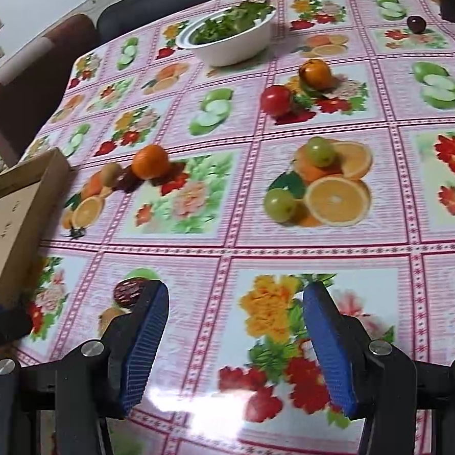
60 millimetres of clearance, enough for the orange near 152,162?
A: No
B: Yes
B: Yes
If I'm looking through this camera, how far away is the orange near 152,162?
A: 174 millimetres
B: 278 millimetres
B: 278 millimetres
